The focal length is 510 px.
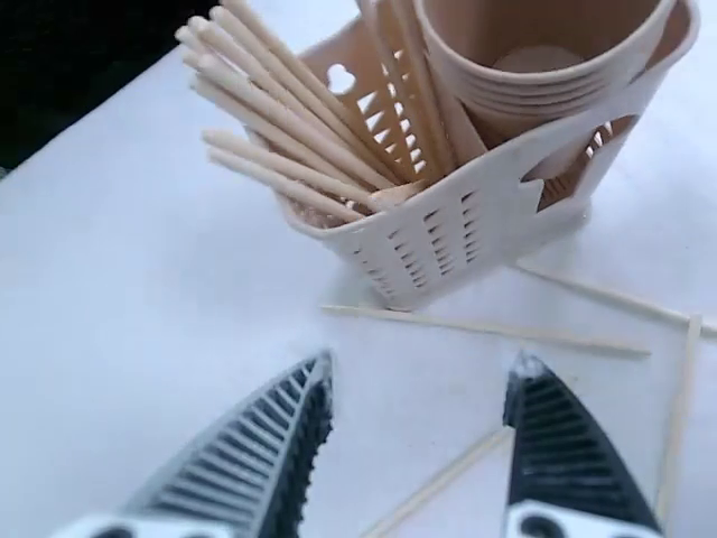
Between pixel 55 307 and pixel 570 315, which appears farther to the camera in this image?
pixel 55 307

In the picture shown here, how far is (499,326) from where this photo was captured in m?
0.293

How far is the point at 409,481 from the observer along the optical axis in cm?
28.8

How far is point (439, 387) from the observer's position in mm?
294

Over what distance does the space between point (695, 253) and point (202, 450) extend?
0.287 m

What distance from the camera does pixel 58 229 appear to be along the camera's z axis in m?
0.370

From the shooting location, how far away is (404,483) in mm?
288

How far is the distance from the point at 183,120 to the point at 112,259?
0.358 ft

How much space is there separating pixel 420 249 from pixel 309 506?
176mm

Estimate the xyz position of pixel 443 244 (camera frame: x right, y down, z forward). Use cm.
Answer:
(4.2, -0.8, 22.3)

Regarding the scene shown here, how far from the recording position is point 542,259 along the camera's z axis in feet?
0.964

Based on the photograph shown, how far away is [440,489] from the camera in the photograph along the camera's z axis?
0.284 m

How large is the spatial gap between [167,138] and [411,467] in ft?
0.892

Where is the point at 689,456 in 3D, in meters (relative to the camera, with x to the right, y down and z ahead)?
(0.177, 0.100, 0.263)

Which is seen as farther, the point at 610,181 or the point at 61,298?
the point at 61,298

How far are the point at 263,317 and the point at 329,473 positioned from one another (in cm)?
10.1

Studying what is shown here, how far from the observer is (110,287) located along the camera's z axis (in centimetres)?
35.1

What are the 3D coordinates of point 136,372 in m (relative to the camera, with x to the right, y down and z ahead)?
(-0.139, 0.072, 0.336)

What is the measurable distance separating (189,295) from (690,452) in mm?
302

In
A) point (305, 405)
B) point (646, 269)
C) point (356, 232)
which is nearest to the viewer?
point (305, 405)

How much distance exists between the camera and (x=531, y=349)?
288 millimetres

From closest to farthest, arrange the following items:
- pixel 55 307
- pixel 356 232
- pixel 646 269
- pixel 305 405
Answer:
pixel 305 405, pixel 356 232, pixel 646 269, pixel 55 307

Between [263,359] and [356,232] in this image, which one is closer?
[356,232]
